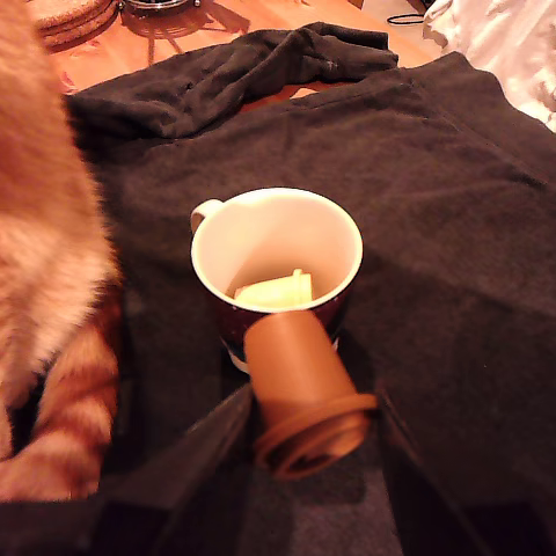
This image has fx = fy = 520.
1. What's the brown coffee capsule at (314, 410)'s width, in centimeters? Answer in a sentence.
From the image, the width of the brown coffee capsule at (314, 410) is estimated at 2.3 centimeters.
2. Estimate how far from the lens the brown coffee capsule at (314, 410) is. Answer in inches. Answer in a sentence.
Looking through the camera, the brown coffee capsule at (314, 410) is about 4.3 inches away.
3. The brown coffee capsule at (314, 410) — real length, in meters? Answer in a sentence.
The object referred to as the brown coffee capsule at (314, 410) is roughly 0.039 meters long.
